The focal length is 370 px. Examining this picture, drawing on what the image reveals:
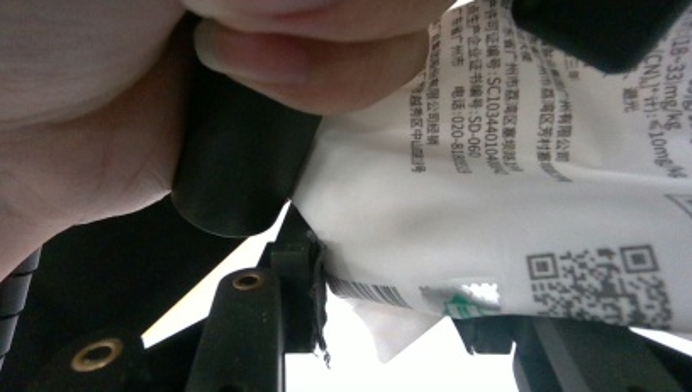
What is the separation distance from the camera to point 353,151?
0.086m

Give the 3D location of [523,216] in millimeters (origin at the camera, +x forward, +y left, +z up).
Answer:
(67, -32, -4)

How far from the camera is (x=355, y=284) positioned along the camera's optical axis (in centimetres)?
8.5

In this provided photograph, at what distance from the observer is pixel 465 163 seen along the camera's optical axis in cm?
7.5

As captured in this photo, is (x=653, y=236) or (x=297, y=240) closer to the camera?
(x=653, y=236)

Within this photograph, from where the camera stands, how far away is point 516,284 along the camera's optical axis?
0.211 ft

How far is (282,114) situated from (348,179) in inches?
1.18

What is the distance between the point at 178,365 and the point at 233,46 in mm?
58

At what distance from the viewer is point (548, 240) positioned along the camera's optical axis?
0.209 feet

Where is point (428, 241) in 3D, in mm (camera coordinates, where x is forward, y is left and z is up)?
(74, -16, -9)

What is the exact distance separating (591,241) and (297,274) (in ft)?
0.182

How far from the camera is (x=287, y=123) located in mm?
103

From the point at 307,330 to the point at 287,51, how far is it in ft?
0.189

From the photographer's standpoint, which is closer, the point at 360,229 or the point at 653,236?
the point at 653,236

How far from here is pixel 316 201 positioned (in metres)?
0.089

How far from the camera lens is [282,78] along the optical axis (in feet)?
0.241

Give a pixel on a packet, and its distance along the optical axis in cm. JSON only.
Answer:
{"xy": [535, 190], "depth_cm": 6.8}
